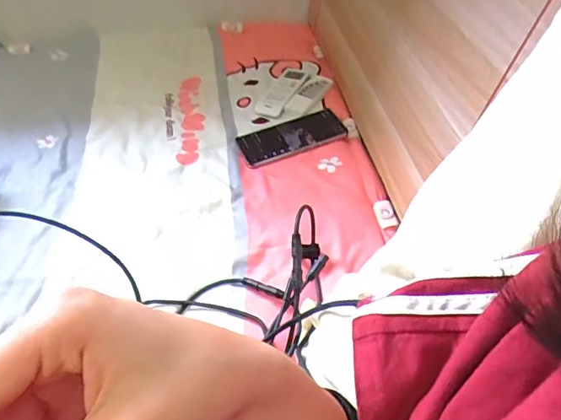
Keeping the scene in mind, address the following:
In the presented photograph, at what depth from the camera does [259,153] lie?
2.382 ft

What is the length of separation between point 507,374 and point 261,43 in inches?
35.66

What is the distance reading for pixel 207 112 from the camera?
80.7 cm

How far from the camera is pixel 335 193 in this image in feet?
2.141

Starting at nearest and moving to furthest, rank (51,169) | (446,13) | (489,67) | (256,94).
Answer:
(489,67), (446,13), (51,169), (256,94)

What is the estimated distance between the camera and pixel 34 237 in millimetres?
611

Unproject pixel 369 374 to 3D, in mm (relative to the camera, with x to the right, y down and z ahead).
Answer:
(52, 95, 278)

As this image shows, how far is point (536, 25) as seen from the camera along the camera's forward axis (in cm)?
39.0

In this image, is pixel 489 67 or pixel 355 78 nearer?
pixel 489 67

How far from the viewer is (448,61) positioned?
50.1 centimetres

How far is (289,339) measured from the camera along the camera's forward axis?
18.60 inches

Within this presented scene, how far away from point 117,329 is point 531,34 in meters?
0.397

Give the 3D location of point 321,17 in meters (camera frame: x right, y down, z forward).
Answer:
(0.081, -0.377, 0.933)

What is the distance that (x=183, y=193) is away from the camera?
691 millimetres

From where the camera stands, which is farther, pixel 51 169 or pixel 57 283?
pixel 51 169

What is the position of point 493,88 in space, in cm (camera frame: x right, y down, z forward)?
(19.7, -11.2, 43.9)

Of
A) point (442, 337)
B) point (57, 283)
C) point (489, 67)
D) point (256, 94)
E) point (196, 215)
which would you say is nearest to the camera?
point (442, 337)

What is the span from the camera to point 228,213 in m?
0.647

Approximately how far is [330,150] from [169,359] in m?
0.576

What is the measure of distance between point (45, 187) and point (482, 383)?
0.667 metres

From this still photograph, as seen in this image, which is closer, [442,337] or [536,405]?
[536,405]

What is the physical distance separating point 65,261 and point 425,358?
1.524 feet

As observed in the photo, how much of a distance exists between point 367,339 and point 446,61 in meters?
0.342
